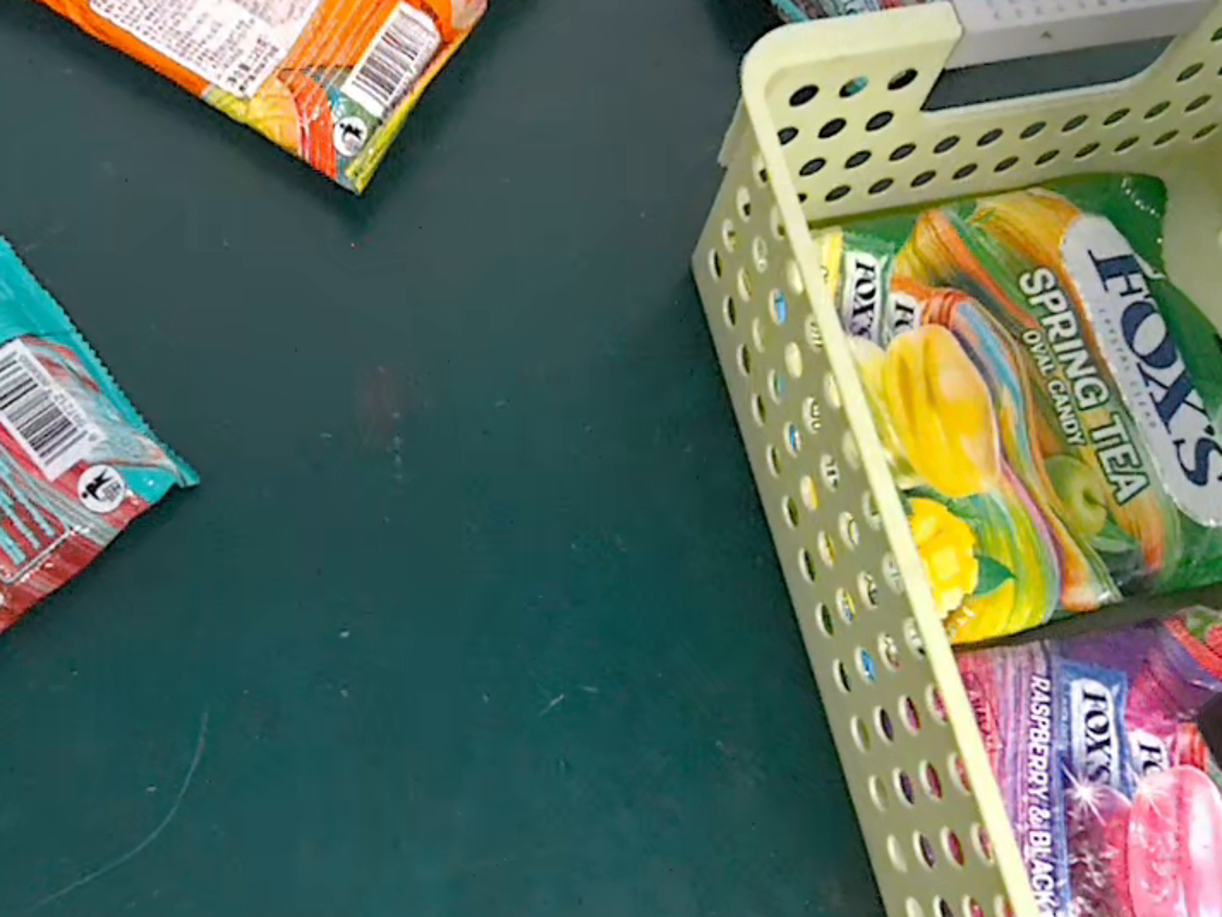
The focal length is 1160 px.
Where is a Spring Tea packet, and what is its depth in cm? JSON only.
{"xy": [1106, 457], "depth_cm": 33.3}
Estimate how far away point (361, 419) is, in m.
0.331
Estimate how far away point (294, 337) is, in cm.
33.6
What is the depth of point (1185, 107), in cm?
35.5
